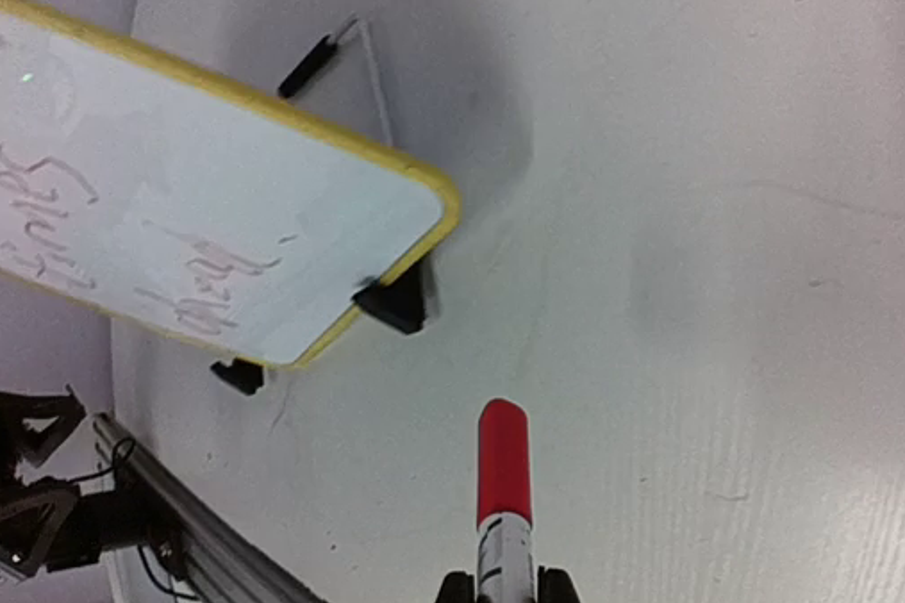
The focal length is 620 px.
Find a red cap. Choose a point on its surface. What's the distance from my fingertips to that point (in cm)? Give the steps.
Where the fingertips would meet: pixel (522, 592), depth: about 9.4 cm
Red cap: pixel (506, 461), depth: about 12.8 cm
Ahead = object depth - fingertip depth = 12.8 - 9.4 = 3.4 cm
Right of the fingertips: about -0.3 cm
Down from the fingertips: about -1.3 cm
Distance = sqrt(ahead^2 + right^2 + down^2) = sqrt(3.4^2 + (-0.3)^2 + (-1.3)^2) = 3.7 cm
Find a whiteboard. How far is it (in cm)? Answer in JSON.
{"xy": [132, 182], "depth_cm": 19.5}
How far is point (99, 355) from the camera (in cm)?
65.5
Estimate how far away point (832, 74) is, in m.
0.163
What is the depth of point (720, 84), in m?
0.187
